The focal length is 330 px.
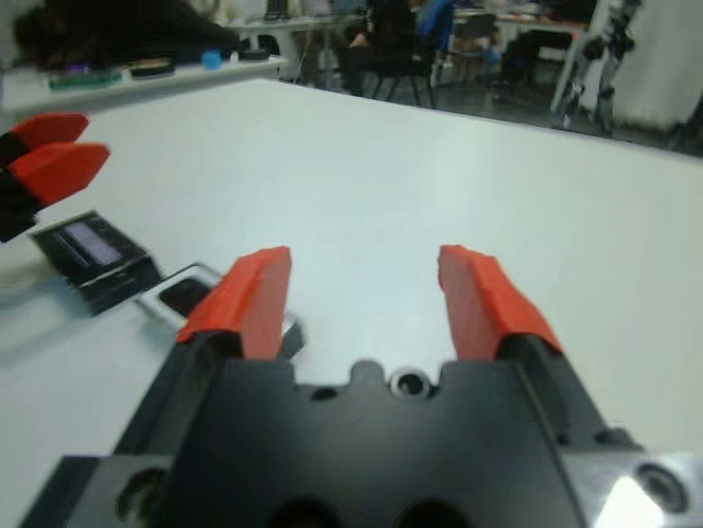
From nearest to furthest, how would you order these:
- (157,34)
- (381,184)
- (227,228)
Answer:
1. (227,228)
2. (381,184)
3. (157,34)

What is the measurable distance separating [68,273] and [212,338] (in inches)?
9.02

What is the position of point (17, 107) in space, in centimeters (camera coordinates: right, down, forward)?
(-77.5, -39.9, 70.0)

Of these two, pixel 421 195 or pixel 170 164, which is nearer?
pixel 421 195

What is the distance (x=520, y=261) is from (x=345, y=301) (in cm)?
14.9

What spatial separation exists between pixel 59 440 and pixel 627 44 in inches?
114.23

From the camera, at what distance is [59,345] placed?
209mm

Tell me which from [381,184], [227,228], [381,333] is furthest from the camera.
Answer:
[381,184]

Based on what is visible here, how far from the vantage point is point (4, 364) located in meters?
0.20

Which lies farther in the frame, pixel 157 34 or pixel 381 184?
pixel 157 34

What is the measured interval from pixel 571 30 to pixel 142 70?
2.76m

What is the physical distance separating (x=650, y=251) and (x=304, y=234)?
11.91 inches

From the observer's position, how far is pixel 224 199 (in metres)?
0.35

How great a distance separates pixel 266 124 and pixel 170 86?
1.794 ft

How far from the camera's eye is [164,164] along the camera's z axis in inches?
16.94

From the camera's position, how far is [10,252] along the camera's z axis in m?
0.29

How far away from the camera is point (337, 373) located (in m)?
0.19

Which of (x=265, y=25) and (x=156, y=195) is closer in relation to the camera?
(x=156, y=195)

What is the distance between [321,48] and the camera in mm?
2828

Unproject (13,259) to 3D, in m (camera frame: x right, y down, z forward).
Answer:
(-0.307, -0.023, 0.280)

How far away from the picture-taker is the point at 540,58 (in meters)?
2.87

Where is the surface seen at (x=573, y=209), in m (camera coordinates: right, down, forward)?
(0.216, -0.077, 0.333)

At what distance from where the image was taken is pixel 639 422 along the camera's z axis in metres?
0.17
